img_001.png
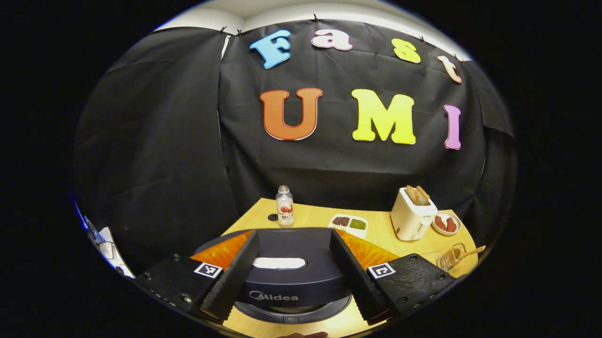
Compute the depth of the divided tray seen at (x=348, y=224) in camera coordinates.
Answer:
57.1 centimeters.
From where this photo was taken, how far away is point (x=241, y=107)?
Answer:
71.6 centimeters.
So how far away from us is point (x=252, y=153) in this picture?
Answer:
78.1 centimeters.
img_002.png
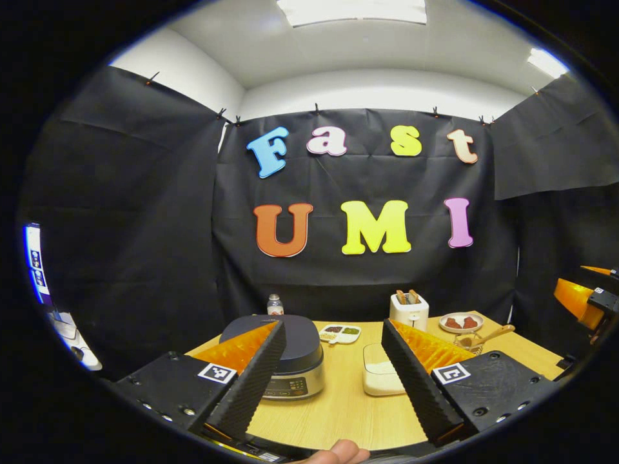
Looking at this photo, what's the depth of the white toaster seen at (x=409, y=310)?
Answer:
57.8 centimeters.
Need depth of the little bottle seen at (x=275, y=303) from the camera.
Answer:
73.2 centimeters.
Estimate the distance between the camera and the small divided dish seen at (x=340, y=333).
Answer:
71.6 centimeters.
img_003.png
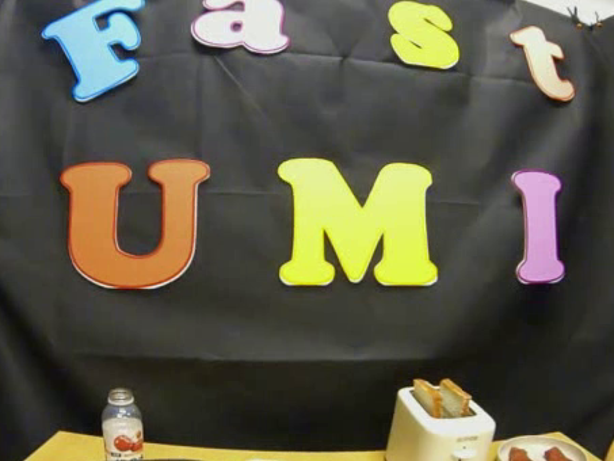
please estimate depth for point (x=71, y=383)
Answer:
76.1 centimeters.
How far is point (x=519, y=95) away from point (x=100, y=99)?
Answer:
105.1 centimeters.
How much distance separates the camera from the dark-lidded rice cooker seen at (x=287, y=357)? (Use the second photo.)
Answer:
30.7 centimeters.
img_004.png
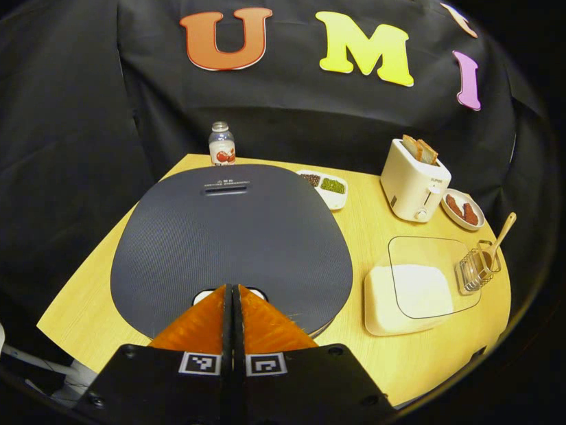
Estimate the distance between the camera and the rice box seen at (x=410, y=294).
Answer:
31.1 centimeters.
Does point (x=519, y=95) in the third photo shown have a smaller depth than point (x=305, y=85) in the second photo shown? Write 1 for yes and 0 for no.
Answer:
1
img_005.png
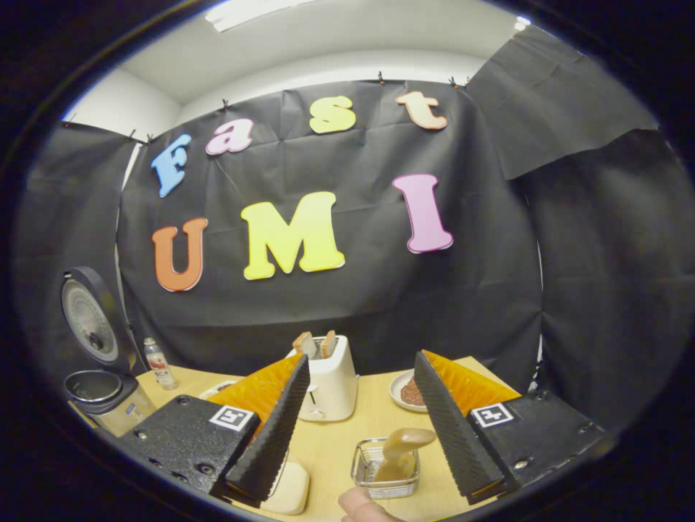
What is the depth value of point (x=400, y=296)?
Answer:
77.4 centimeters.
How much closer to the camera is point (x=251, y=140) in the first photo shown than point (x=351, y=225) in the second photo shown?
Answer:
25.6 centimeters.
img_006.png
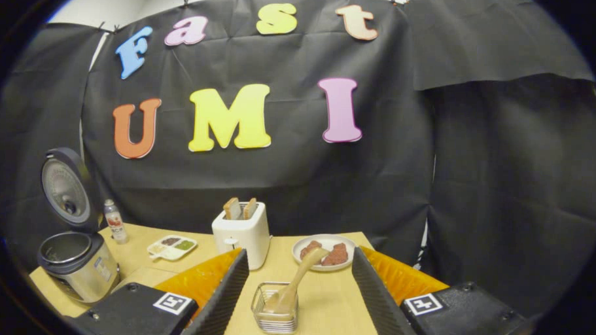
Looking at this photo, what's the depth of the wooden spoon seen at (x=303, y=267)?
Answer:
33.0 centimeters.
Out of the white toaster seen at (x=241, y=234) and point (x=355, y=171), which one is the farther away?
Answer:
Point (x=355, y=171).
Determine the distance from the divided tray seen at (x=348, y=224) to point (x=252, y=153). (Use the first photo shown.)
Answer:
62.5 centimeters.
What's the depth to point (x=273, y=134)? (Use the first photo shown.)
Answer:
74.8 centimeters.
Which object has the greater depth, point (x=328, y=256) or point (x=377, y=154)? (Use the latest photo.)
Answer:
Point (x=377, y=154).
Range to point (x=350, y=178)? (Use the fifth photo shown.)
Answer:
83.4 centimeters.
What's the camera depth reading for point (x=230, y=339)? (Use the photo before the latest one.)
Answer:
76.6 centimeters.
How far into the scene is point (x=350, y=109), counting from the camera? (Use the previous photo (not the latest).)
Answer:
85.7 centimeters.
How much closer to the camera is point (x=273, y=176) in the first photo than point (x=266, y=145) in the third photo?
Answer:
13.4 centimeters.
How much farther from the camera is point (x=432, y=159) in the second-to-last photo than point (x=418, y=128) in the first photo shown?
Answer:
23.0 centimeters.
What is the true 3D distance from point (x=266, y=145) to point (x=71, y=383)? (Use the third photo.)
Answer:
73.0 centimeters.
